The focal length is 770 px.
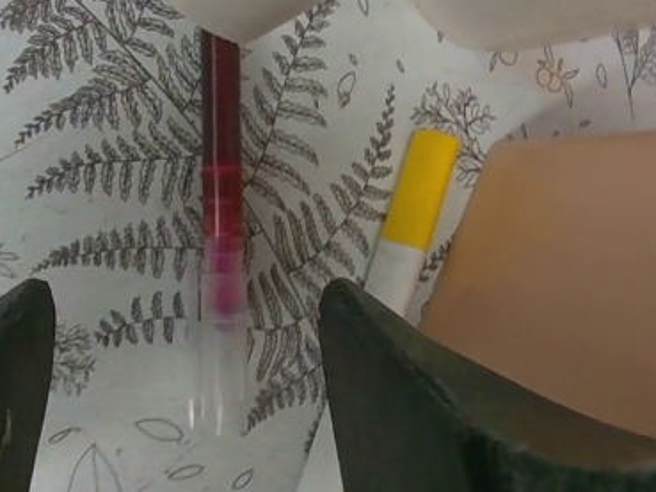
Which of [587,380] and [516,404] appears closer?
[516,404]

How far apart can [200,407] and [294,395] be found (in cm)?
2.5

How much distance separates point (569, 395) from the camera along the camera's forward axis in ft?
0.52

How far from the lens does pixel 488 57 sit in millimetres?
217

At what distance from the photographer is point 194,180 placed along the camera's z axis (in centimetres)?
18.8

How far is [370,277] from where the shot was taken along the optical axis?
0.673ft

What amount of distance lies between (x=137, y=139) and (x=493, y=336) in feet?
0.31

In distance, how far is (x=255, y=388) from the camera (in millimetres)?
199

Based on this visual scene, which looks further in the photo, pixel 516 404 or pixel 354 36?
pixel 354 36

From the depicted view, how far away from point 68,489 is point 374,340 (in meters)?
0.11

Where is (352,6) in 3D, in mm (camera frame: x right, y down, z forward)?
(6, -62, 200)

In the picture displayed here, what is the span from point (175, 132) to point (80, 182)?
26mm

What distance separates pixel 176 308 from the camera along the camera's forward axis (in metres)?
0.19

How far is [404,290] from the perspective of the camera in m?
0.20

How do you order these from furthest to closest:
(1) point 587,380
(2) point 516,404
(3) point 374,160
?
(3) point 374,160, (1) point 587,380, (2) point 516,404

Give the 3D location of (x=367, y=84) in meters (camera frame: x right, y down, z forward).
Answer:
(0.009, -0.042, 0.204)

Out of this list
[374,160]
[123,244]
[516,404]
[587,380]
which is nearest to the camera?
[516,404]

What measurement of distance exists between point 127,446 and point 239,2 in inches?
5.14

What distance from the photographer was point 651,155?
16.8 cm

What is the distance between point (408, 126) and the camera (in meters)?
0.21

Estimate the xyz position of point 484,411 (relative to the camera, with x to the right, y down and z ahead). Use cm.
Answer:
(1.6, 1.8, 8.7)

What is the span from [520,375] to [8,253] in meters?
0.12

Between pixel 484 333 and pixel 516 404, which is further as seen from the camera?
pixel 484 333
